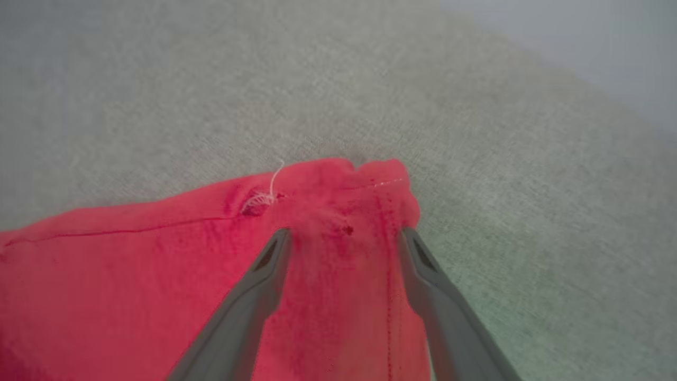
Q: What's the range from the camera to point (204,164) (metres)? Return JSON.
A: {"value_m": 0.161}
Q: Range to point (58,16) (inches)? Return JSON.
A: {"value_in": 7.7}
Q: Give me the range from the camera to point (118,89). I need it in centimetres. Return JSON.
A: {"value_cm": 17.5}
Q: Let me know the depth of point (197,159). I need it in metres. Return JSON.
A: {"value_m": 0.162}
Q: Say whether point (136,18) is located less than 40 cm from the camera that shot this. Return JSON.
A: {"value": true}
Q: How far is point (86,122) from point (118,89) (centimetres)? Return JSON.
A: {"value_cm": 3.1}
